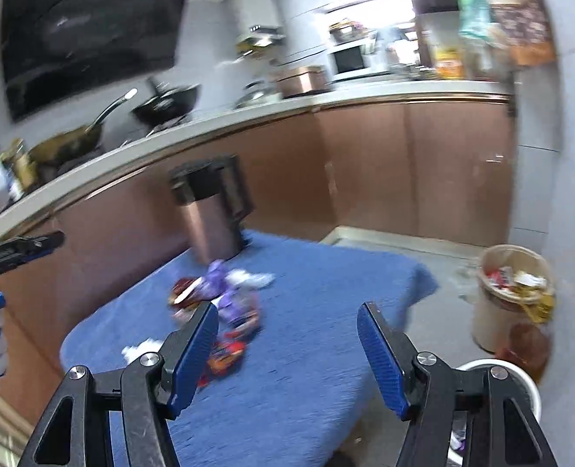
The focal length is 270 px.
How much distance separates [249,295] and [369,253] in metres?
0.255

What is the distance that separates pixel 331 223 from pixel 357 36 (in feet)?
3.982

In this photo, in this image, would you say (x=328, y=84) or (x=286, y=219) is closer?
(x=286, y=219)

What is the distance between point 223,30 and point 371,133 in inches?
46.05

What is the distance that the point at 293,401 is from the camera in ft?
0.893

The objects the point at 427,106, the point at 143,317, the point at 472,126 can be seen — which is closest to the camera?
the point at 143,317

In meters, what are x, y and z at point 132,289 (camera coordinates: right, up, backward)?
(-0.399, -0.142, -0.592)

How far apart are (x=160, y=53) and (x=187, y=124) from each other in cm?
69.2

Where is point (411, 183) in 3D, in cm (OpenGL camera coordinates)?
(54.7, 22.4, -107.2)

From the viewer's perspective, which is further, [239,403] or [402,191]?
[402,191]

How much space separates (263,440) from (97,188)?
665 mm

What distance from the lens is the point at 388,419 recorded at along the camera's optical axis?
571 millimetres

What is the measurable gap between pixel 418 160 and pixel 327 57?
1.039m

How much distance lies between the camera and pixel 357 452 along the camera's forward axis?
0.504 metres

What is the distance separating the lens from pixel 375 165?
3.754ft

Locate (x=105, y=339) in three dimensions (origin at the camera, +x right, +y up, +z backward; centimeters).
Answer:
(-38.3, -22.0, -43.2)

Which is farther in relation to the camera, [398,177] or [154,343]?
[398,177]

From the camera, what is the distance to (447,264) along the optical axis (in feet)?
3.523

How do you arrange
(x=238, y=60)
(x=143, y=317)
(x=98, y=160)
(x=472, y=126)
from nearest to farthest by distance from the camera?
1. (x=143, y=317)
2. (x=98, y=160)
3. (x=472, y=126)
4. (x=238, y=60)

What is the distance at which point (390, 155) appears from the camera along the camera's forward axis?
1073 millimetres

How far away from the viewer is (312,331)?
37.5 centimetres

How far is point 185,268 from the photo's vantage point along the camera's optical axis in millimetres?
635

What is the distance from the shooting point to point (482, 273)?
602mm
